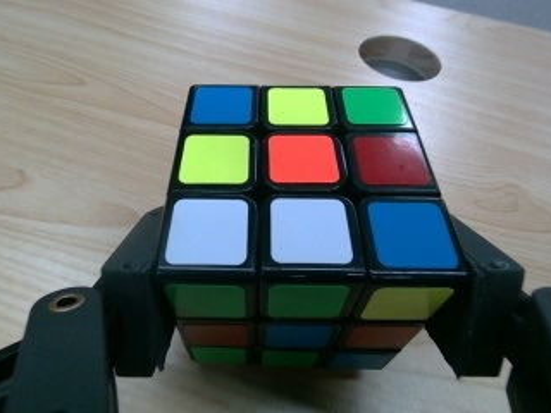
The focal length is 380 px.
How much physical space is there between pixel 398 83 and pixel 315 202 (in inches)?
6.59

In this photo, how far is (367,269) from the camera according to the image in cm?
6.5

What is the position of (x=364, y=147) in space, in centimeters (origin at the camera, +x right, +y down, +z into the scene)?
(1.9, -1.3, 8.2)

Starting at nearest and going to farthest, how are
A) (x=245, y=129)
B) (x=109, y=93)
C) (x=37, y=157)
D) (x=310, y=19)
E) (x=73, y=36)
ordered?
(x=245, y=129) → (x=37, y=157) → (x=109, y=93) → (x=73, y=36) → (x=310, y=19)

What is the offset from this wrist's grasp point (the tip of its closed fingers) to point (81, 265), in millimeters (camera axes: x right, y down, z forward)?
(-72, 14, 14)

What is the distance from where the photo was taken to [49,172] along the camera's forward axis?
14.9cm

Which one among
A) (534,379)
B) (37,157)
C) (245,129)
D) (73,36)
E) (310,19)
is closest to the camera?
(534,379)

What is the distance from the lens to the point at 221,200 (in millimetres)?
73

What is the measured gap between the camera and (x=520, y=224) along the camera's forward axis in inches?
6.21

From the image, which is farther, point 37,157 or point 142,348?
point 37,157

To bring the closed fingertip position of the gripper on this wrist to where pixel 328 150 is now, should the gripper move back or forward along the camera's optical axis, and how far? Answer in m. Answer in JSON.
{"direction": "back", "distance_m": 0.032}

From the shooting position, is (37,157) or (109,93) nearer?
(37,157)

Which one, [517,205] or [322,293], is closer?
[322,293]

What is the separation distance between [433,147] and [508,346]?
0.13 meters

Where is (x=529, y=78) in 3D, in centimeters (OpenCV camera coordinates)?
(15.2, -7.7, 22.8)

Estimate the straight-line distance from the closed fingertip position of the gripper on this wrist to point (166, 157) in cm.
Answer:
7.6

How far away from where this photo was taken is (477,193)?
6.54 inches

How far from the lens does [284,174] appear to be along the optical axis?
0.08 metres

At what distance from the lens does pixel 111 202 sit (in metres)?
0.14

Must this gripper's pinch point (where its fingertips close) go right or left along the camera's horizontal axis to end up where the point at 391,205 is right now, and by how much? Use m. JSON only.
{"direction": "right", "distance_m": 0.018}

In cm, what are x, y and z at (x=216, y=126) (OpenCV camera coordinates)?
(-1.4, -1.8, 8.4)

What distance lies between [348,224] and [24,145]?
152mm

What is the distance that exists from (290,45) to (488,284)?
0.643 feet

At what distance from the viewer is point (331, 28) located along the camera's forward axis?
0.24 metres

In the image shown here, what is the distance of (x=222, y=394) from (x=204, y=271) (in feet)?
0.20

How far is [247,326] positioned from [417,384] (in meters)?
0.07

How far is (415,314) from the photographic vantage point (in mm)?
73
